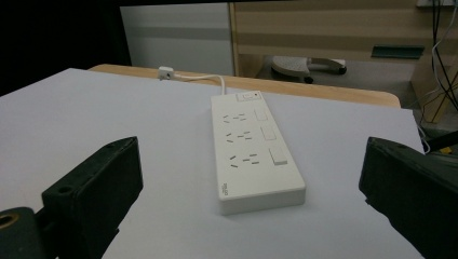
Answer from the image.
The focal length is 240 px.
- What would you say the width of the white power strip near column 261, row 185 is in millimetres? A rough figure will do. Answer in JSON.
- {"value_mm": 83}
